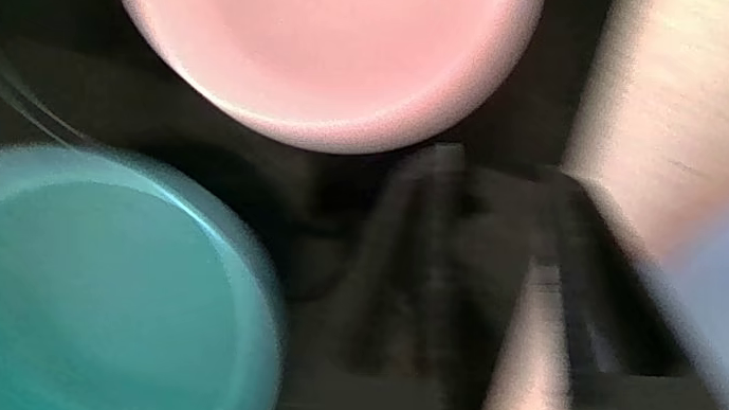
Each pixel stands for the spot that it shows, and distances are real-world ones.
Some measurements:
Operator: How far is the spot at pixel (193, 398) to the spot at pixel (539, 79)? A rough figure will do.
Robot: 0.18 meters
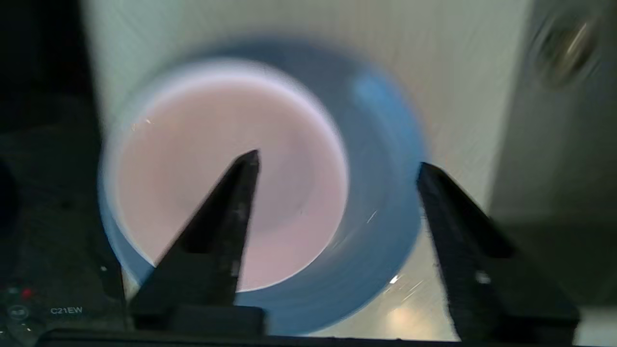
Operator: How far is the spot at pixel (464, 104) to the grey-blue plate @ (381, 192)? A rough figure will do.
Robot: 0.10 meters
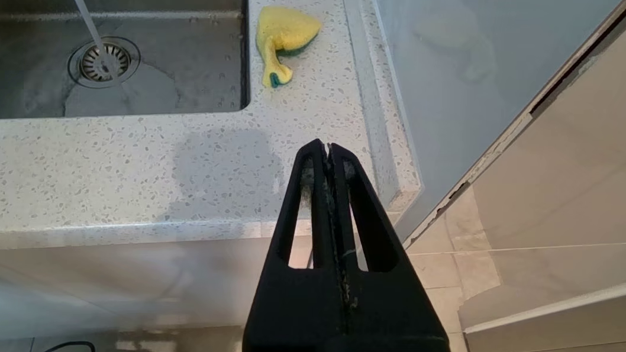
Operator: How far is the spot at pixel (163, 196) to the sponge @ (283, 36)? A rough figure will do.
Robot: 0.19 meters
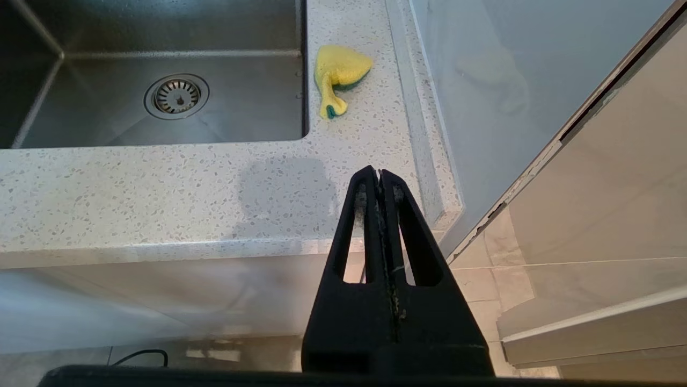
Operator: How far is the spot at pixel (106, 50) to the sponge @ (337, 69)? A rough figure will do.
Robot: 0.58 meters
